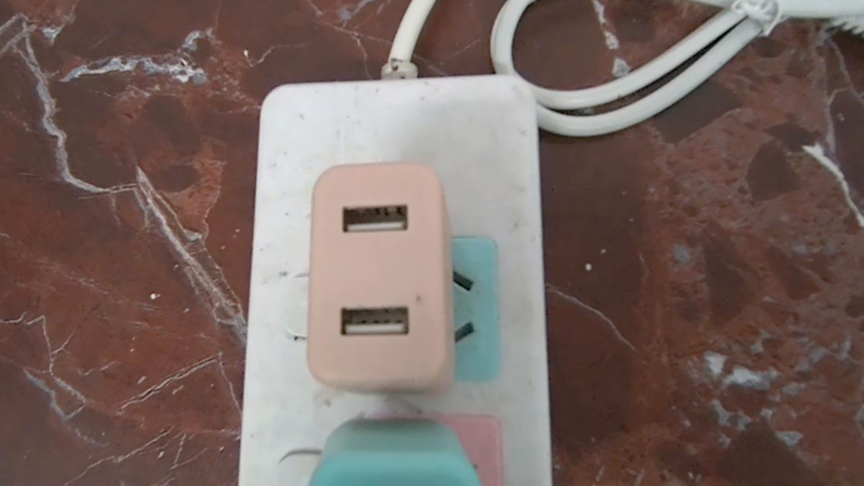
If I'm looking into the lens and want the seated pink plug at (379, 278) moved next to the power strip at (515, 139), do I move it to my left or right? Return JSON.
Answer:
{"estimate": "left"}
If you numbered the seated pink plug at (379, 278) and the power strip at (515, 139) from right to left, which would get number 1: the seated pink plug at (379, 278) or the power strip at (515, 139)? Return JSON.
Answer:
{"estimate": "the power strip"}
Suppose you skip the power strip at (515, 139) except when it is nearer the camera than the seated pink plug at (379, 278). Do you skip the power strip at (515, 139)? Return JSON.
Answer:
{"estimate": "yes"}
